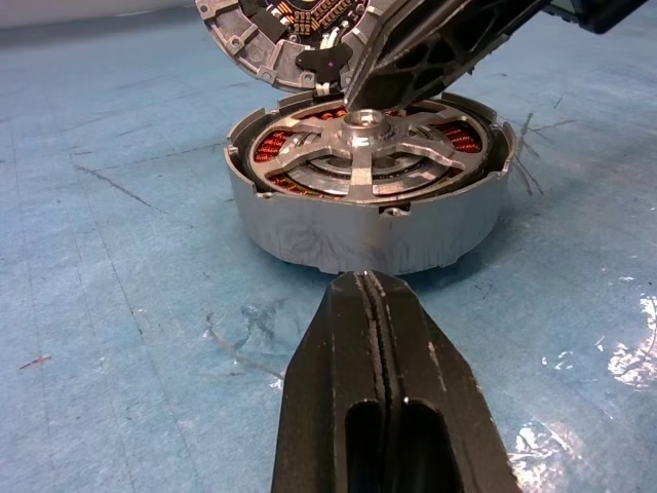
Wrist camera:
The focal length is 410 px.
the central hub located at [365, 122] camera depth	14.1 centimetres.
the housing wall located at [370, 231] z-depth	10.9 centimetres.
depth margin pixel [128, 298] over pixel [321, 321]	4.9 centimetres.
more distant: pixel [162, 149] or pixel [616, 348]	Pixel [162, 149].
deeper of pixel [283, 406] and pixel [150, 258]	Pixel [150, 258].
